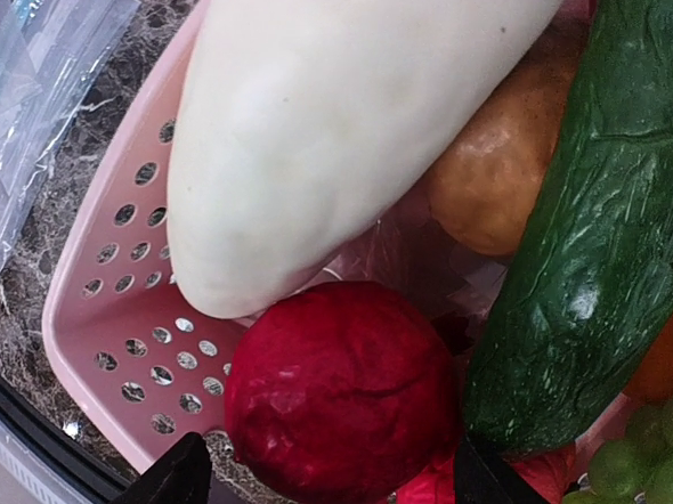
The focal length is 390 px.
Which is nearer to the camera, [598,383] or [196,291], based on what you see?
[598,383]

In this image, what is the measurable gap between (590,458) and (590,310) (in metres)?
0.059

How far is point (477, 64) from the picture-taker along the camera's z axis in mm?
64

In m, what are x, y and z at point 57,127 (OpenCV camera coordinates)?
(-0.183, -0.083, 0.203)

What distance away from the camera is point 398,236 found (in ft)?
0.482

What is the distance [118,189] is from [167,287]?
0.065 meters

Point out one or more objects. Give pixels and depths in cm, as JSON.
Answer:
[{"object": "pink basket", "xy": [107, 285], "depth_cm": 11.9}, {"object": "dark green cucumber", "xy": [592, 236], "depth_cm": 6.7}, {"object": "orange fruit", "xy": [501, 178], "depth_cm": 9.6}, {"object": "long white radish", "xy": [341, 133], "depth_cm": 6.7}, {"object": "round red fruit", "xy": [341, 396], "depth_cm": 8.9}]

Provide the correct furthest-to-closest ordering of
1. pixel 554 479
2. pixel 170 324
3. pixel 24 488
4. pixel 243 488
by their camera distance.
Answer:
pixel 24 488 > pixel 243 488 > pixel 170 324 > pixel 554 479

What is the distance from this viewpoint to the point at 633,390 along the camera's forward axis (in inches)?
3.50

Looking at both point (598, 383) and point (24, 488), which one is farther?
point (24, 488)

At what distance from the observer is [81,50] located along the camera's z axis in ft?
0.641

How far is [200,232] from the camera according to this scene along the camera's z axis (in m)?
0.084

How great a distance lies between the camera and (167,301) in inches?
6.05

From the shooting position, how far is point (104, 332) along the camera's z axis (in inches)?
4.72

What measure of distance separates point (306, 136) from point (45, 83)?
262 mm

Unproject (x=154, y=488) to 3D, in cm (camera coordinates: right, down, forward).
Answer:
(-3.7, 4.8, 6.3)

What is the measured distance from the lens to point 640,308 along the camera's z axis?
6.3cm

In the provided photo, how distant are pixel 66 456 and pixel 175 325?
0.210 meters
